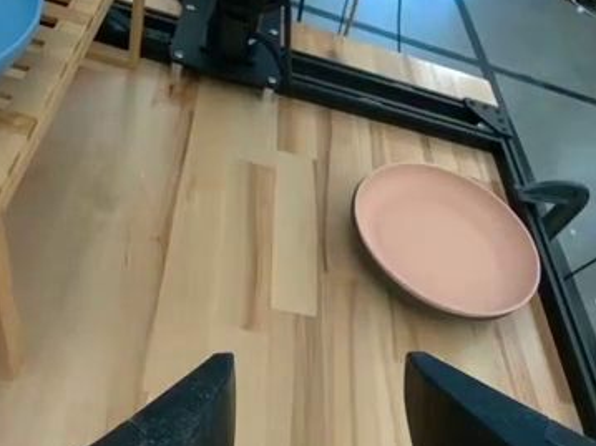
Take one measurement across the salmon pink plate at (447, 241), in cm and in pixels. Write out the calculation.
Actual size ≈ 19.8 cm
Opposite edges: (360, 183), (530, 296)
Size in the image = √((530 − 360)² + (296 − 183)²) = 204 px
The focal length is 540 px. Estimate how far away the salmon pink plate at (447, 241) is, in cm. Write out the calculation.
Distance = focal length × actual size ÷ size in the image = 540 × 19.8 ÷ 204 = 52.4 cm
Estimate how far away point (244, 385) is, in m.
0.409
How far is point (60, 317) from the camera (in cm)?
39.7
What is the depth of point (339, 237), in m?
0.530
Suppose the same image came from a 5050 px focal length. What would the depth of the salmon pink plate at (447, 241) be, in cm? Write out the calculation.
Distance = focal length × actual size ÷ size in the image = 5050 × 19.8 ÷ 204 = 490.1 cm
